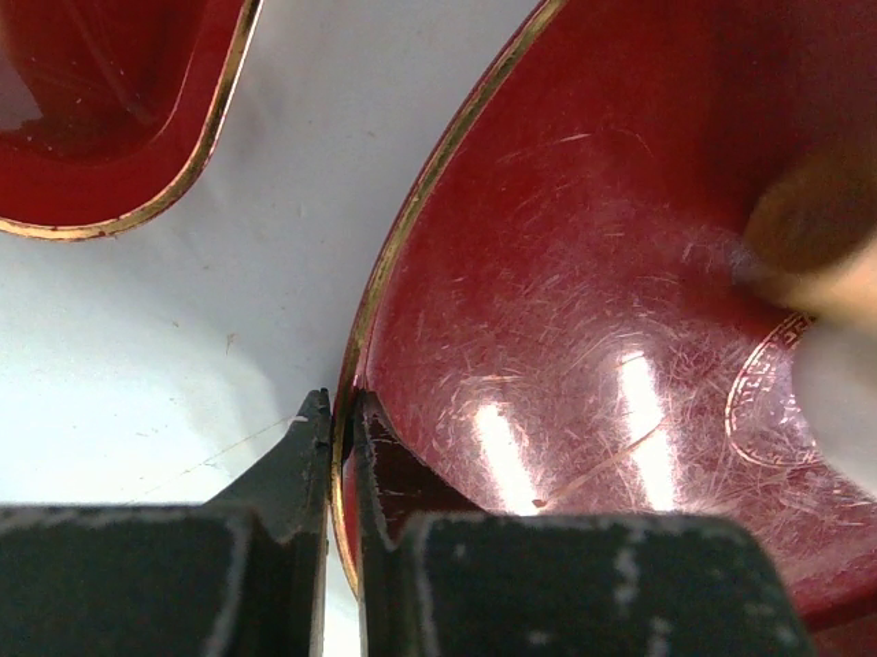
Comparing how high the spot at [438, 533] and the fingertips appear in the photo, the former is lower.
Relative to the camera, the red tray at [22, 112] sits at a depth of 11.1 centimetres.
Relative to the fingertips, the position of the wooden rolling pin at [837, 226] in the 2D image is higher.
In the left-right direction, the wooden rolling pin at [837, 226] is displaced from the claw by 10.8 centimetres to the right.
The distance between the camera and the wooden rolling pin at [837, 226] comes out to 12.7 centimetres.
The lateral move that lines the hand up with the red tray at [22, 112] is 6.1 centimetres to the left.
